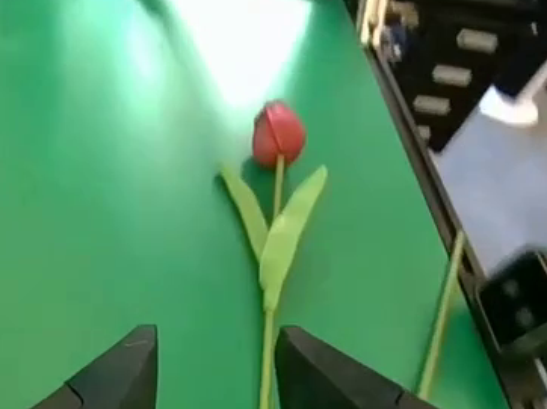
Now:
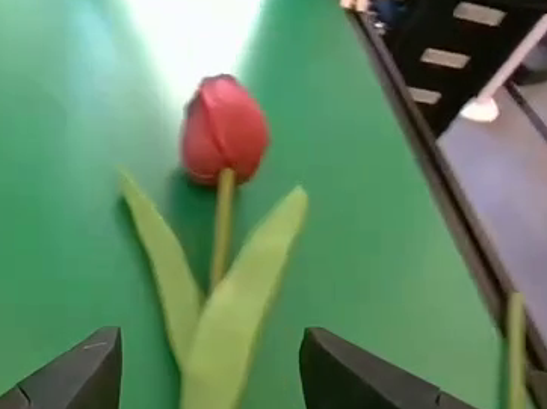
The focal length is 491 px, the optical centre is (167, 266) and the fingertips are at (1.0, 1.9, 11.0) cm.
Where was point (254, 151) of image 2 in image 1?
[297, 146]
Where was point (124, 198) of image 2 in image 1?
[219, 173]
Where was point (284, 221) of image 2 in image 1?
[314, 185]
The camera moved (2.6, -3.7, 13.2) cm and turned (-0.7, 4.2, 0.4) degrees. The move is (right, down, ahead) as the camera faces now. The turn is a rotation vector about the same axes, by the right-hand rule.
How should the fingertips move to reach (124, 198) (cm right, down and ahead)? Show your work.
Match in image 1: (219, 173)
Lens distortion: small
With the camera's turn undone = (219, 173) rotated by (0.7, -4.2, -0.4) degrees = (182, 167)
Parallax in x = 182 - 124 = 58 px
Pixels from centre = 182 - 167 = 15 px
Depth = (focal length × move right - pixels from centre × move ahead) / parallax = (491 × 2.6 - 15 × 13.2) / 58 = (1276.6 - 198) / 58 = 1078.6 / 58 = 18.6 cm
Right of the camera = (x - centre x) × depth / focal length = (124 - 167) × 18.6 / 491 = -1.6 cm
Down from the camera = (y - centre y) × depth / focal length = (198 - 266) × 18.6 / 491 = -2.6 cm
From the fingertips = (right, down, depth) - fingertips = (-1.6, -2.6, 18.6) - (1.0, 1.9, 11.0) = (-2.6, -4.5, 7.6) cm
Between the fingers? no
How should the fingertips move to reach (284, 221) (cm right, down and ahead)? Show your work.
Match in image 1: (314, 185)
Lens distortion: small
With the camera's turn undone = (314, 185) rotated by (0.7, -4.2, -0.4) degrees = (275, 180)
Parallax in y = 180 - 221 = -41 px
Pixels from centre = 180 - 266 = -86 px
Depth = (focal length × move down - pixels from centre × move ahead) / parallax = (491 × (-3.7) - (-86) × 13.2) / (-41) = (-1816.7 - (-1135.2)) / (-41) = -681.5 / (-41) = 16.6 cm
Right of the camera = (x - centre x) × depth / focal length = (284 - 167) × 16.6 / 491 = 4.0 cm
Down from the camera = (y - centre y) × depth / focal length = (221 - 266) × 16.6 / 491 = -1.5 cm
From the fingertips = (right, down, depth) - fingertips = (4.0, -1.5, 16.6) - (1.0, 1.9, 11.0) = (3.0, -3.4, 5.6) cm
Between the fingers? no
